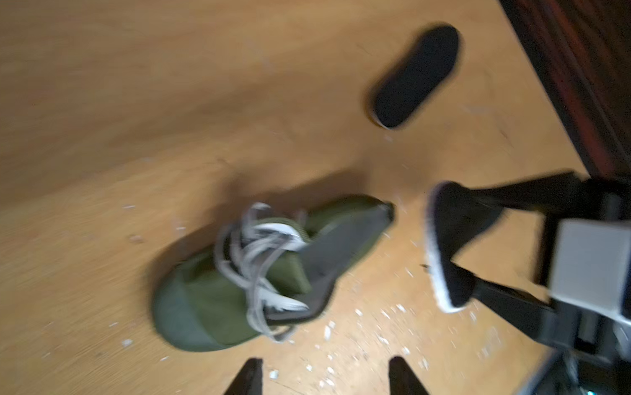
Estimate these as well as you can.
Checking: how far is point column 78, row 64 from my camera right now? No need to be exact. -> 31cm
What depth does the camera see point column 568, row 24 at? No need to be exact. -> 50cm
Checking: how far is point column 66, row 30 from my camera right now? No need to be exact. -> 31cm
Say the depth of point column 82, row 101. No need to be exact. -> 30cm
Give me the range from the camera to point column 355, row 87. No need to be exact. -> 41cm
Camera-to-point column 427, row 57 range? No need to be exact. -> 45cm
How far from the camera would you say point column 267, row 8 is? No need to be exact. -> 39cm
